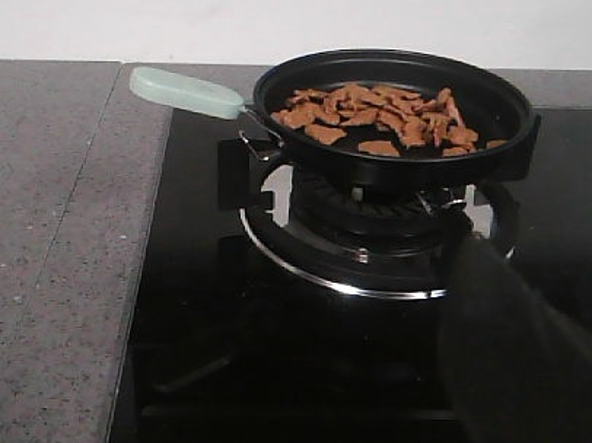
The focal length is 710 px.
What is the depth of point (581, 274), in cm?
42.7
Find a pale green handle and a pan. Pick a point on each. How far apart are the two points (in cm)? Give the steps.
Pale green handle: pixel (177, 91), depth ≈ 37.9 cm
Pan: pixel (493, 105), depth ≈ 45.5 cm
Gap across the image ≈ 19.5 cm
Depth gap = 45.5 - 37.9 = 7.6 cm
Distance = √(gap across the image² + depth gap²) = √(19.5² + 7.6²) = 20.9 cm
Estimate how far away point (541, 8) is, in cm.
68.6
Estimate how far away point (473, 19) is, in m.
0.69
